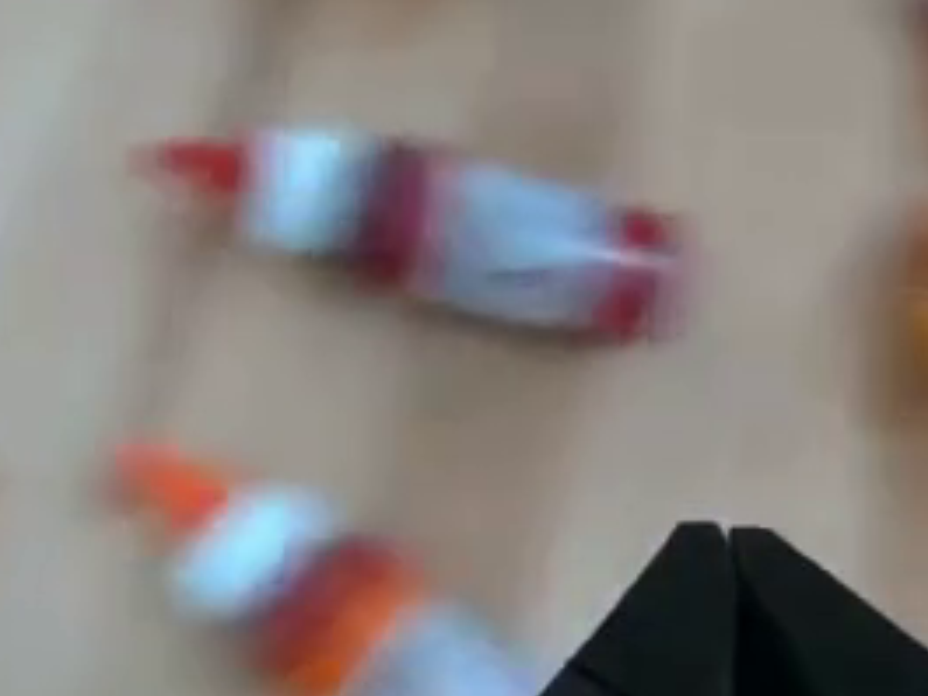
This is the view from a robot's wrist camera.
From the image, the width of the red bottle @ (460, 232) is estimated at 0.033 m.
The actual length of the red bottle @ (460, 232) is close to 0.119 m.
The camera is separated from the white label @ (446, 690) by 0.234 m.
